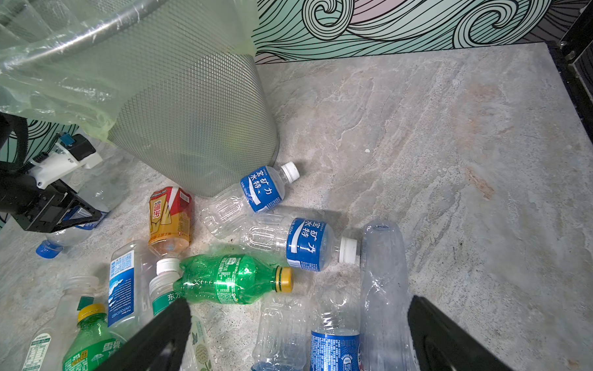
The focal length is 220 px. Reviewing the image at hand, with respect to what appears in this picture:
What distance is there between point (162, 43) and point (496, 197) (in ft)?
1.44

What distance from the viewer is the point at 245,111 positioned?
31.3cm

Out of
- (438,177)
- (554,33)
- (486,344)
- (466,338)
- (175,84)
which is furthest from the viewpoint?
(554,33)

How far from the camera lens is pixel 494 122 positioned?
1.202ft

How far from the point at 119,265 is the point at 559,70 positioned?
805mm

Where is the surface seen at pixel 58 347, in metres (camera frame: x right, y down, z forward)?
(-0.322, 0.204, 0.304)

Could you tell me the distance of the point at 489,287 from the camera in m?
0.27

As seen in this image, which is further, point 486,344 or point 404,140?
point 404,140

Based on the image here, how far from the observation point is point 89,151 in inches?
15.08

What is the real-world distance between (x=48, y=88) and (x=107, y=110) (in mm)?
37

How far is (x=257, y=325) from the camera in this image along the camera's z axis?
31.0 cm

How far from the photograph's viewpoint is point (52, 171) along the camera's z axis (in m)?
0.35

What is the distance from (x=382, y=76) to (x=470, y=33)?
200 mm

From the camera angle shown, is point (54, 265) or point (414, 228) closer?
point (414, 228)

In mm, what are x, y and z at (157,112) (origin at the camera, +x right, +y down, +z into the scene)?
(-145, -71, 231)

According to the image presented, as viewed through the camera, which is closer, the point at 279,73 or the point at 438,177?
the point at 438,177

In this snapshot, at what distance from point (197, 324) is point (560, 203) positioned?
0.51 meters

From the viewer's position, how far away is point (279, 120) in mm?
476

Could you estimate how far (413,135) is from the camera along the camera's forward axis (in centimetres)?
39.0

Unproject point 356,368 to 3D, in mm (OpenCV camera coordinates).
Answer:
(63, 179, 233)

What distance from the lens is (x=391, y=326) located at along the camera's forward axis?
27.8 centimetres

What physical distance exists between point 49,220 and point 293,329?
0.41 metres

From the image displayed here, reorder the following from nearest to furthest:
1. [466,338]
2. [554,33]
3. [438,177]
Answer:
[466,338], [438,177], [554,33]
